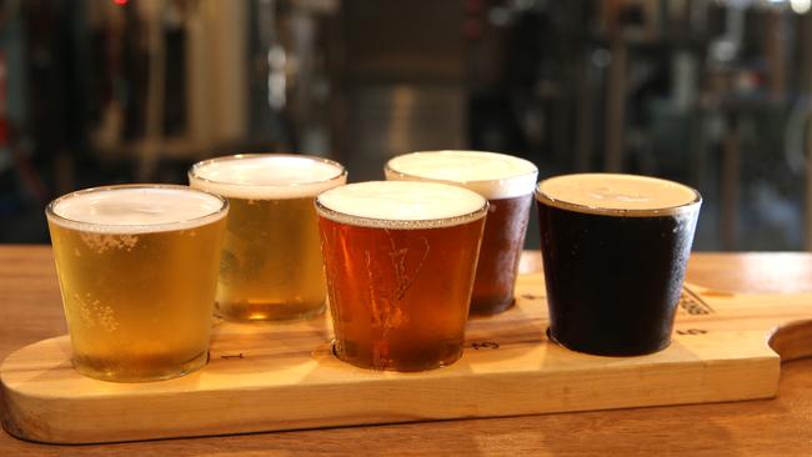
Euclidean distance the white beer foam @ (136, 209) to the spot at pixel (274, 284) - 3.6 inches.
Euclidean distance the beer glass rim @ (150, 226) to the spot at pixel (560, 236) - 7.2 inches.
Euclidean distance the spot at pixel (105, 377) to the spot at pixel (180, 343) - 1.4 inches.
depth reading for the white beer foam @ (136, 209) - 27.2 inches.
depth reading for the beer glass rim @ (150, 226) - 25.9 inches.
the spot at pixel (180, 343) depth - 27.0 inches.
